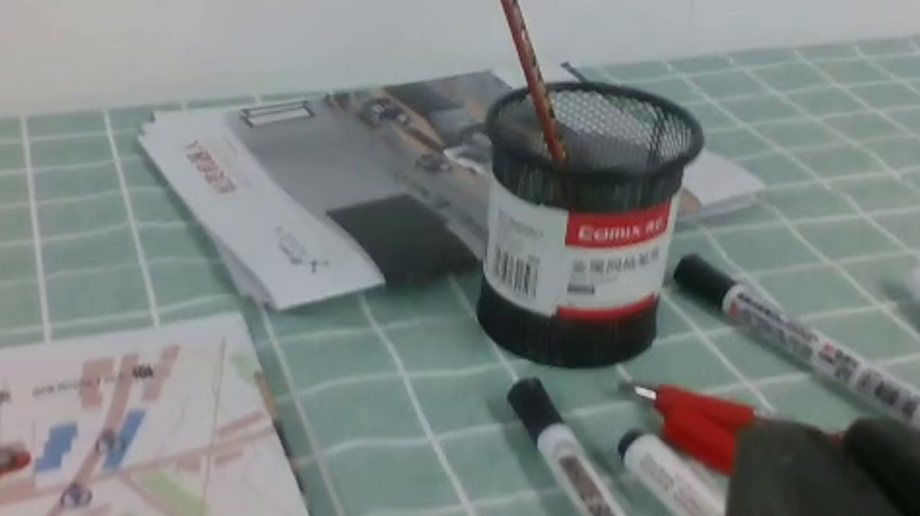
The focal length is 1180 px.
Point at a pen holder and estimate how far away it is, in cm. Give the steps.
Location: (579, 233)
Edge pixels: (582, 365), (597, 84)
Apparent size = sqrt((597 - 582)^2 + (365 - 84)^2) = 281 px
True size ≈ 13.1 cm
Distance = focal length * true size / apparent size = 1180 * 13.1 / 281 = 55.0 cm
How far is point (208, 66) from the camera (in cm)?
79.9
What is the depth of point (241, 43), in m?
0.796
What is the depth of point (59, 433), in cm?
46.1
